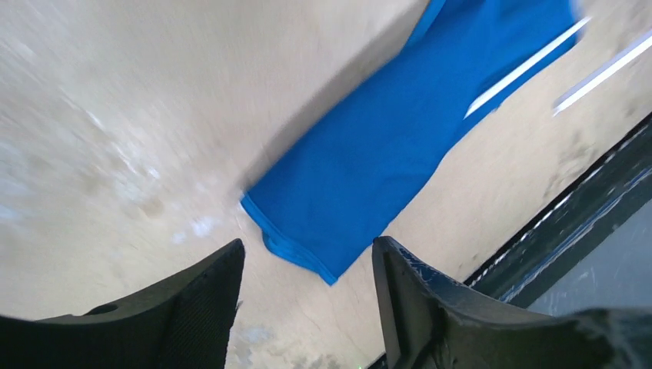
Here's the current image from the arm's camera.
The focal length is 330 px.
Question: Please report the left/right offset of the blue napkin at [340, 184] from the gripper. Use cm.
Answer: right by 1.5

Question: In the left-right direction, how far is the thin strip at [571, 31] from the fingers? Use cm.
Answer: right by 17.3

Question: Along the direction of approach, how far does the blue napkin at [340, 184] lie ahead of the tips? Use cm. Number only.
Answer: 7.7

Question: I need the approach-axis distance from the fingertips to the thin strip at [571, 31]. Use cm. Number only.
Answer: 14.9

